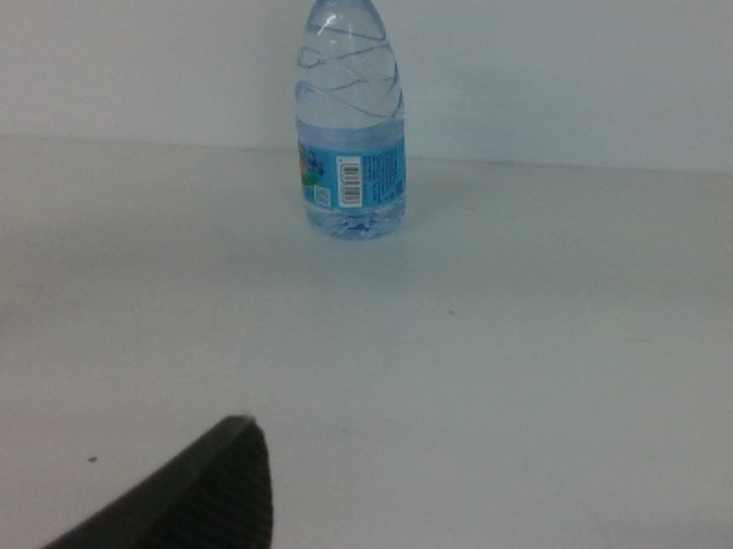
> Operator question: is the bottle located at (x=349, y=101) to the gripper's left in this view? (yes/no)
Yes.
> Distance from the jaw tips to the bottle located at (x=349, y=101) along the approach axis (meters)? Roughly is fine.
0.38m.
